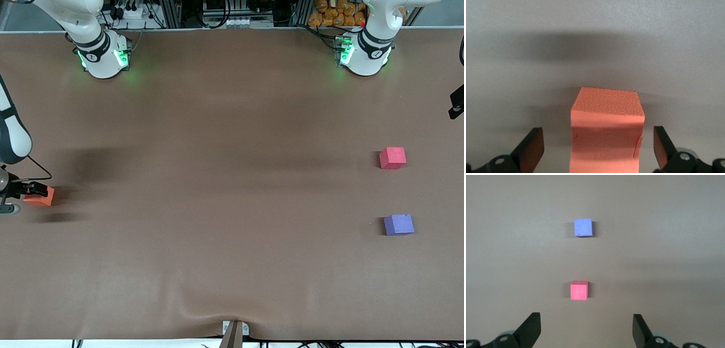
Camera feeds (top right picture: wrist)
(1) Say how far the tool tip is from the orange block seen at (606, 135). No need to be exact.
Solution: About 1cm.
